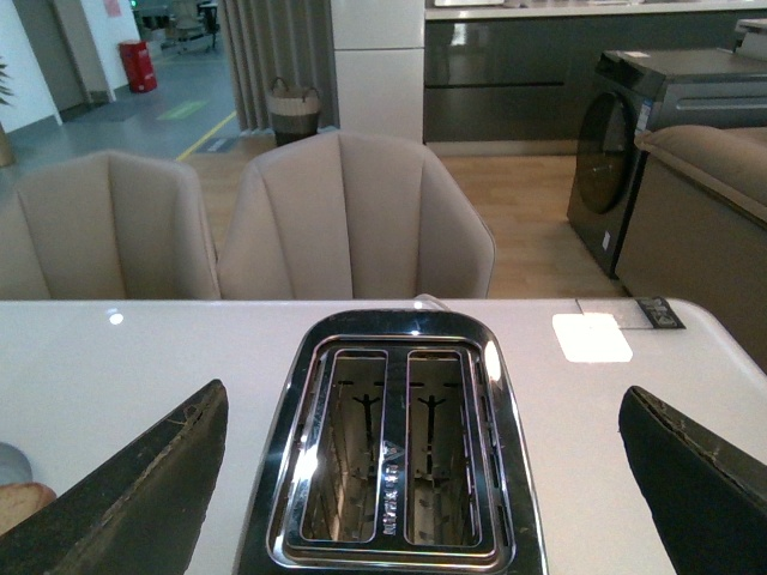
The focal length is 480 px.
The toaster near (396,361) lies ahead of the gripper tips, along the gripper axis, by 19.0 cm.
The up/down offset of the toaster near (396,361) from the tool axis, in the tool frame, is 13.8 cm down.
